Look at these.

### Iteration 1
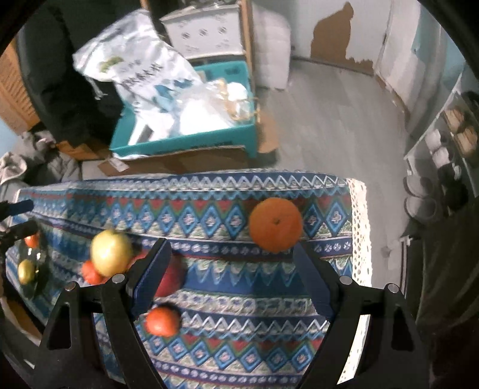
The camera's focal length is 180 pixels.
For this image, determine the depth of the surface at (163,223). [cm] 27 cm
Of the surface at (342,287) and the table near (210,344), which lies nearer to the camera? the surface at (342,287)
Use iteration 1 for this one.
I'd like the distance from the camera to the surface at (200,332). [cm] 21 cm

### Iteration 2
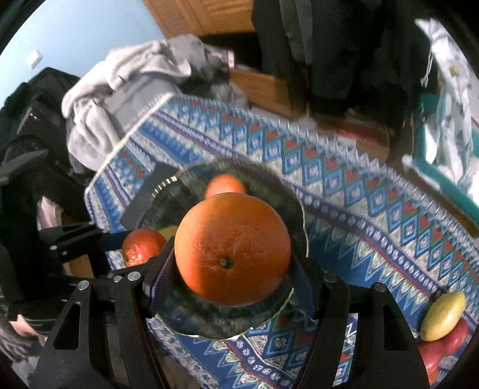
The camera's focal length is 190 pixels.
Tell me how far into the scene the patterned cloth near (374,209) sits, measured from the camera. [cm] 18 cm
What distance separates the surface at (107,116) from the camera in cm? 38 cm
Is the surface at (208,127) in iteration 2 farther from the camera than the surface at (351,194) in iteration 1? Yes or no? yes

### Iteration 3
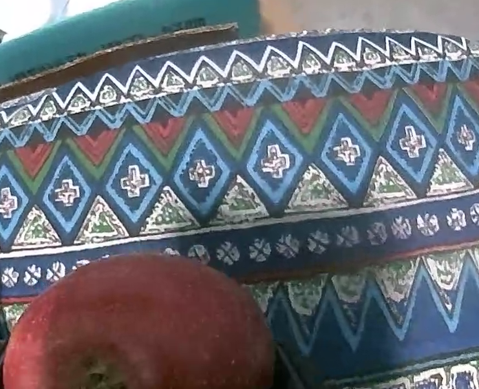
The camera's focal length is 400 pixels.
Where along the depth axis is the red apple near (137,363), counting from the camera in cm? 7 cm
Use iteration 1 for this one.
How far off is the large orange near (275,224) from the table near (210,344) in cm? 20 cm
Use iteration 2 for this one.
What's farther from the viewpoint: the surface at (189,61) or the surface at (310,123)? the surface at (310,123)
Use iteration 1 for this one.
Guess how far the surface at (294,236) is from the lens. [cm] 20 cm
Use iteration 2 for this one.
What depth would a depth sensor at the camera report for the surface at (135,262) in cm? 13 cm
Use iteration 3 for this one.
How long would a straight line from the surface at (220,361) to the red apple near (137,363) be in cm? 2 cm
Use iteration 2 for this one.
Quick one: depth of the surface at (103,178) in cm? 40 cm
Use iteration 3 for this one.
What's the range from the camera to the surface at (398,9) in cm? 80 cm
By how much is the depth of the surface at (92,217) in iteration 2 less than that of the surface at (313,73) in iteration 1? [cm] 62 cm
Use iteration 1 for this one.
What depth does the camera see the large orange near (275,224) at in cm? 20 cm
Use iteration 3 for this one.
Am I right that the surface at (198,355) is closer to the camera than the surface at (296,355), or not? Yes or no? yes
